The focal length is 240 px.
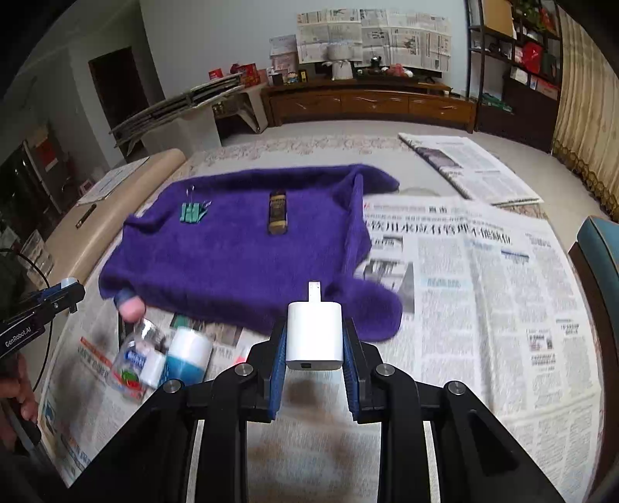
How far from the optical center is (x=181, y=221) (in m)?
0.325

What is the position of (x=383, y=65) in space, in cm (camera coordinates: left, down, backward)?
(-56.6, -162.8, -138.7)

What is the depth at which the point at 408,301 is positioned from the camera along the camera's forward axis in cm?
20.1

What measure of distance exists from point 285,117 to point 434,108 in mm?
1299

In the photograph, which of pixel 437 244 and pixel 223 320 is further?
pixel 437 244

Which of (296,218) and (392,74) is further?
(392,74)

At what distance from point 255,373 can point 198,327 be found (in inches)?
6.68

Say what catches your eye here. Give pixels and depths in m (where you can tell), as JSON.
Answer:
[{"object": "white charger plug", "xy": [314, 337], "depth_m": 0.100}, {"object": "teal chair", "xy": [602, 251]}, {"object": "lighter", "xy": [277, 213], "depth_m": 0.281}, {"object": "blue-and-white tube", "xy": [186, 358], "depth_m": 0.156}, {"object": "clear pill bottle", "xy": [134, 358]}, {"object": "clip", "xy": [192, 212], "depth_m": 0.315}]

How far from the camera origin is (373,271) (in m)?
0.227

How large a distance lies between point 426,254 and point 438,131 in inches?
73.12

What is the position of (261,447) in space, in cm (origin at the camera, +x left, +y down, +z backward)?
(3.9, 13.6, -13.5)

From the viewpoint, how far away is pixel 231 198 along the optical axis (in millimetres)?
341

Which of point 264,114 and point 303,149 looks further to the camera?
point 264,114

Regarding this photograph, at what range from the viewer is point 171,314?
222 mm

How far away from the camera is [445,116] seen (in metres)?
1.482

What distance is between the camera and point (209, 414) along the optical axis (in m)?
0.051

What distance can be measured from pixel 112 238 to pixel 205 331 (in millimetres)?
355

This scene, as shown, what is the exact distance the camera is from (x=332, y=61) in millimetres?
1394
